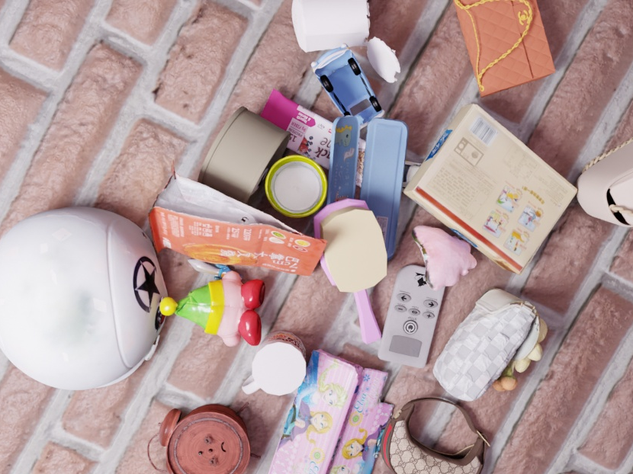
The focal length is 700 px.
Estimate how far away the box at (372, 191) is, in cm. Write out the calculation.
Edges: (402, 122), (387, 259)
Physical span across the view ≈ 19.7 cm
Span in pixels = √((402 - 387)² + (259 - 122)²) = 138 px
Distance from the camera = focal length · physical span / span in pixels = 700 · 19.7 / 138 = 99.9 cm
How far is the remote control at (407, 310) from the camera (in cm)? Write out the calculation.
Edges: (423, 266), (397, 364)
Physical span across the view ≈ 15.3 cm
Span in pixels = √((423 - 397)² + (364 - 266)²) = 101 px
Distance from the camera = focal length · physical span / span in pixels = 700 · 15.3 / 101 = 106.0 cm
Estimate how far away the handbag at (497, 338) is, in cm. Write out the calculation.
Edges: (529, 302), (457, 399)
Physical span across the view ≈ 17.7 cm
Span in pixels = √((529 - 457)² + (399 - 302)²) = 121 px
Distance from the camera = focal length · physical span / span in pixels = 700 · 17.7 / 121 = 102.4 cm
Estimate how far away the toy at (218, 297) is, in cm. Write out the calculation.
Edges: (162, 300), (261, 338)
Physical span across the view ≈ 15.0 cm
Span in pixels = √((261 - 162)² + (338 - 300)²) = 106 px
Distance from the camera = focal length · physical span / span in pixels = 700 · 15.0 / 106 = 99.1 cm
